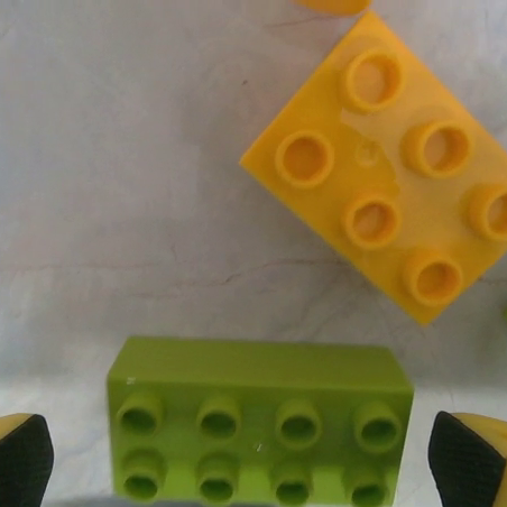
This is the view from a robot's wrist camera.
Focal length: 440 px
Using the gripper's own axes, the move from the fingertips to the orange-yellow brick near (x=395, y=224) is 0.027m to the right, 0.046m up and 0.004m forward.
From the end effector fingertips to the lime green eight-stud brick near (x=260, y=421) it is 0.006m.
